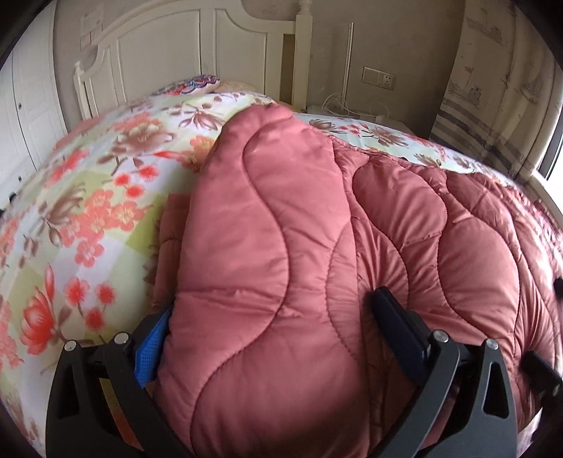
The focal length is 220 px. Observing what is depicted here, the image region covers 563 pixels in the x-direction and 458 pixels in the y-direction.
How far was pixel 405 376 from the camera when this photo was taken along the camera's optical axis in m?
0.064

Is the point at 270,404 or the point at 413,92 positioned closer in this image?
the point at 270,404

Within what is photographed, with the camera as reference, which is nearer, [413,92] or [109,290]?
[109,290]

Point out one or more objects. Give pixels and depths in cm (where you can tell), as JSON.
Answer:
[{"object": "patterned pillow", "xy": [201, 85], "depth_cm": 63.7}, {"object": "white headboard", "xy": [197, 53], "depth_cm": 71.7}, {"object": "big pink quilted garment", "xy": [282, 218], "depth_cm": 10.2}, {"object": "curtain", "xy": [493, 88]}, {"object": "floral bedsheet", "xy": [81, 218]}]

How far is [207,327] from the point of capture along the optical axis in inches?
3.01

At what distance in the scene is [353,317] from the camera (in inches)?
3.68

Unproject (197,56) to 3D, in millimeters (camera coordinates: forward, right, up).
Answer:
(730, -395, 837)

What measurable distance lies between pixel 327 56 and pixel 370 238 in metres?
1.012

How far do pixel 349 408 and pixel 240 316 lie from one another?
6.2cm

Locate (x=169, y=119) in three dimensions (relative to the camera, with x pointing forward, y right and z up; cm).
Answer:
(22.7, -14.3, 14.5)

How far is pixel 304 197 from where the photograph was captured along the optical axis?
0.110m

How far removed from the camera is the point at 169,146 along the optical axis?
19.8 centimetres

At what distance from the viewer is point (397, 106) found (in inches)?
33.41

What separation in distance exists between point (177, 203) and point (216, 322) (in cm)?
9.6

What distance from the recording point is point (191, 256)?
90 millimetres

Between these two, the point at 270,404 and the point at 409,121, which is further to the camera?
the point at 409,121

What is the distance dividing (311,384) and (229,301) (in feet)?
0.157

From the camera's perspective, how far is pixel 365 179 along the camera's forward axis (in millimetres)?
147
